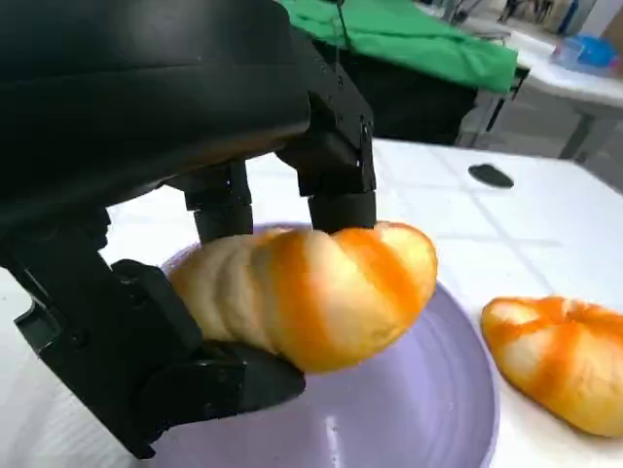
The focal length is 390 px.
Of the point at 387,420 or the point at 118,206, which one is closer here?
the point at 387,420

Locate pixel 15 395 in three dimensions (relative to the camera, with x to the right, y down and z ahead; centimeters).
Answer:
(-14.2, 7.6, 17.9)

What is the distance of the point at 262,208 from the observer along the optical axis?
0.340 m

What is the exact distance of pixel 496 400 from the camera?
0.192m

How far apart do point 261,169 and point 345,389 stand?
0.833 ft

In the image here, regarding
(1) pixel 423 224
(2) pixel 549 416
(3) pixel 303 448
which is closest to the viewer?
(3) pixel 303 448

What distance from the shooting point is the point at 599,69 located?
954 millimetres

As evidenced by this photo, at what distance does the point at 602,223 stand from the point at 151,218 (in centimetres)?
47.9

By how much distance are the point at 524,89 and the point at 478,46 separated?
180mm

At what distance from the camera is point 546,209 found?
442 mm

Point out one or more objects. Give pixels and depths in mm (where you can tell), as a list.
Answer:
- bun (312, 292)
- lilac plate (428, 409): 205 mm

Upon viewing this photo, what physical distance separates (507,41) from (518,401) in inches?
47.07

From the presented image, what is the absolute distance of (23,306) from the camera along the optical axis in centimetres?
21.5

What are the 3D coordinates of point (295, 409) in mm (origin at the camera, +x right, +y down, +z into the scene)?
(-11, 89, 195)

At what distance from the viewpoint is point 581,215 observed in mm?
445

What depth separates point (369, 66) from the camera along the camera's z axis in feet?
2.185

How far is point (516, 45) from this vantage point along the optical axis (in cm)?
111.0

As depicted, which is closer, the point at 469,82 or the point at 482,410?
the point at 482,410
